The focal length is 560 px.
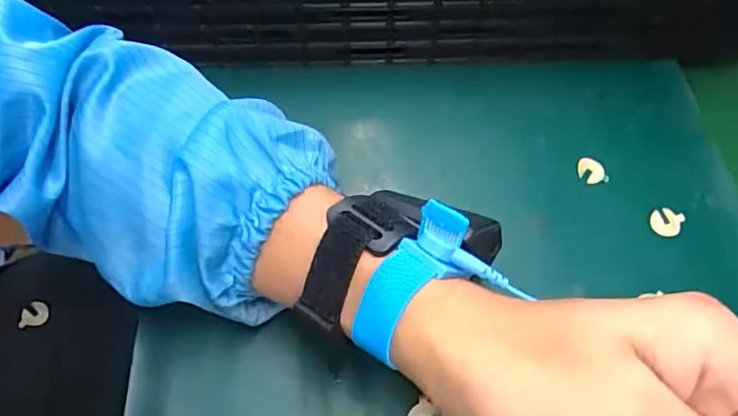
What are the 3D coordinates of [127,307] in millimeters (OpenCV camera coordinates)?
(-190, 78, 449)

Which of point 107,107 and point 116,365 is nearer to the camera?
point 107,107

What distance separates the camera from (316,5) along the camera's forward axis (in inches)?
14.06

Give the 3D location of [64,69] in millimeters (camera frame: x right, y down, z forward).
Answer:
(-145, -66, 272)

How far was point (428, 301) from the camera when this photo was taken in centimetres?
21.2

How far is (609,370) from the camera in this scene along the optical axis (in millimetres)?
171

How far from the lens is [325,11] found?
1.184 feet

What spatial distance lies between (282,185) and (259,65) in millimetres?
169

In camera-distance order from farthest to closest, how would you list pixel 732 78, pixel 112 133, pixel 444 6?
pixel 732 78 → pixel 444 6 → pixel 112 133

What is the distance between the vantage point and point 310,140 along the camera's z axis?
0.28 m

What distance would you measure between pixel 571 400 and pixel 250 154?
6.56 inches

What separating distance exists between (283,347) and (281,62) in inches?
7.91

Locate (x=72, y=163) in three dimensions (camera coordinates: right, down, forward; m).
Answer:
(-0.149, -0.022, 0.287)

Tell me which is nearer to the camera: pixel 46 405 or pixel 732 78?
pixel 46 405

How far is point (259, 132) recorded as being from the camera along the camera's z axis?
26.0 centimetres

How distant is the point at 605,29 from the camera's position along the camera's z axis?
14.99 inches

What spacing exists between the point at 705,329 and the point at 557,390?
0.167ft

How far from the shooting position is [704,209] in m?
0.34

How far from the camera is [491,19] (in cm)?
37.2

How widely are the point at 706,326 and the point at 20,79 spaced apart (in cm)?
29.6

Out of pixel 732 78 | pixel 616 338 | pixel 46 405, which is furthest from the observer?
pixel 732 78

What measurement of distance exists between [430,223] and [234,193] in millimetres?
86

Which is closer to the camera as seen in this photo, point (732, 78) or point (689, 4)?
point (689, 4)
